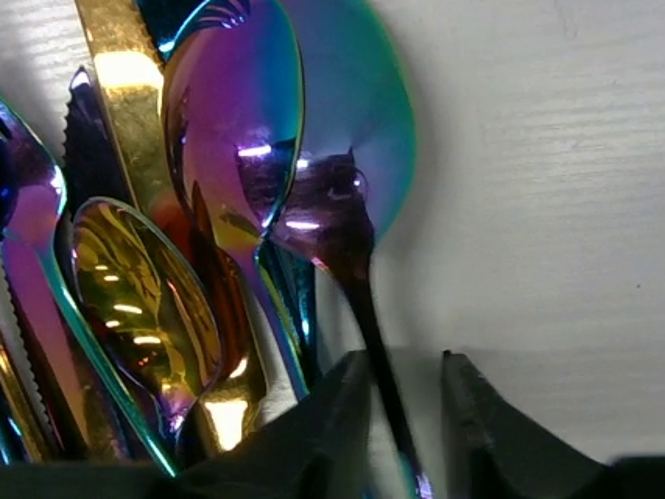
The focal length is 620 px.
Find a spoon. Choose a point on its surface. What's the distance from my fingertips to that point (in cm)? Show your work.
Where the fingertips would meet: at (404, 365), depth ≈ 14.9 cm
Spoon: at (145, 304), depth ≈ 13.2 cm
Forward = object depth - fingertip depth = 13.2 - 14.9 = -1.7 cm
Right of the fingertips ≈ -5.6 cm
Down from the fingertips ≈ -1.5 cm
Straight-line distance = sqrt(forward^2 + right^2 + down^2) = sqrt((-1.7)^2 + (-5.6)^2 + (-1.5)^2) = 6.0 cm
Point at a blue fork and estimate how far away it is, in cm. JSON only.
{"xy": [165, 8], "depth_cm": 13.2}
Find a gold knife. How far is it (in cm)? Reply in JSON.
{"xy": [123, 55], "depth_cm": 13.5}
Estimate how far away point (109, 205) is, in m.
0.124
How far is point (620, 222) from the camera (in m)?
0.139
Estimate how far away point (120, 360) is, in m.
0.140
